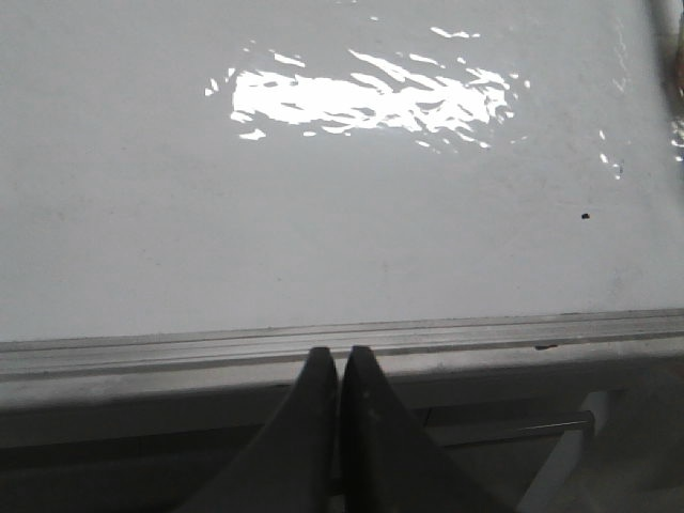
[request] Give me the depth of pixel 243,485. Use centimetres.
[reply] 6.5 cm
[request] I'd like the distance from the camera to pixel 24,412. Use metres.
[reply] 0.147 m
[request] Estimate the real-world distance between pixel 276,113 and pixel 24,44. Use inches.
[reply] 3.4 in
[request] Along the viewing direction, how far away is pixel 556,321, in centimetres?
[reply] 20.5 cm
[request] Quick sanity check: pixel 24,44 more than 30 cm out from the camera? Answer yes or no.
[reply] No
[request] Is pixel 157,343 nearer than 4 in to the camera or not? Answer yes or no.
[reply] No
